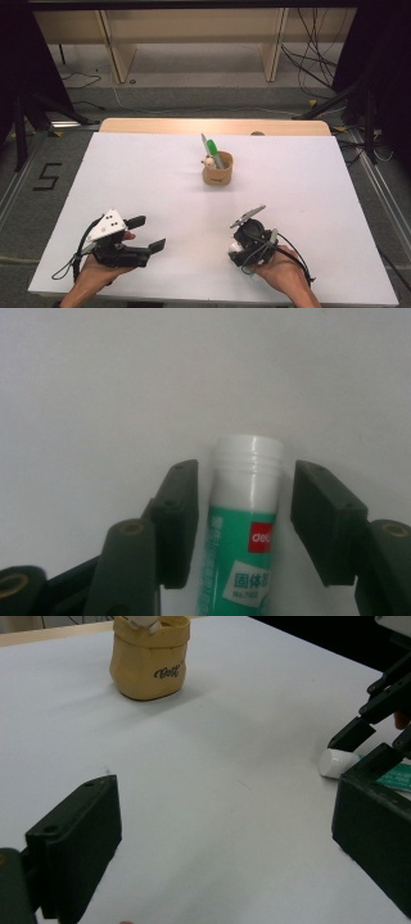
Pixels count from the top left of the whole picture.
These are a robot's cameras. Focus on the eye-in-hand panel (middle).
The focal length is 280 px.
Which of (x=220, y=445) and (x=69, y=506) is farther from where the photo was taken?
(x=69, y=506)

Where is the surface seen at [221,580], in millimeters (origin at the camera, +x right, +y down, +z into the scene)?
(5, 39, 90)

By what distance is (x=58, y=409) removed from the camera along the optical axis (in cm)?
13.5

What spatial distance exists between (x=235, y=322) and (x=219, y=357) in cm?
1.8

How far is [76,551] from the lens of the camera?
12.5 cm

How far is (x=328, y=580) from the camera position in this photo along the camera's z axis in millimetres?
69

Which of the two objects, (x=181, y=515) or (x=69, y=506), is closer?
(x=181, y=515)

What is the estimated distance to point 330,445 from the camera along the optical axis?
0.11 m

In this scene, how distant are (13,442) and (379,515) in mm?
167

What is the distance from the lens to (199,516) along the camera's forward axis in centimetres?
10.3

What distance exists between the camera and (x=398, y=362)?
0.375ft

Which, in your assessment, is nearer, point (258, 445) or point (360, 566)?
point (360, 566)

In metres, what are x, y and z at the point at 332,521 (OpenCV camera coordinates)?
(0.031, 0.015, 0.067)

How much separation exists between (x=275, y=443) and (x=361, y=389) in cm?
5.3

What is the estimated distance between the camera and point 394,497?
0.11m

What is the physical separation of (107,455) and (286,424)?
81mm

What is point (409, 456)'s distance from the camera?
0.357ft

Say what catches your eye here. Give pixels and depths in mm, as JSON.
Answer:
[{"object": "green-and-white plastic glue stick", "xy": [244, 544], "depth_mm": 90}]
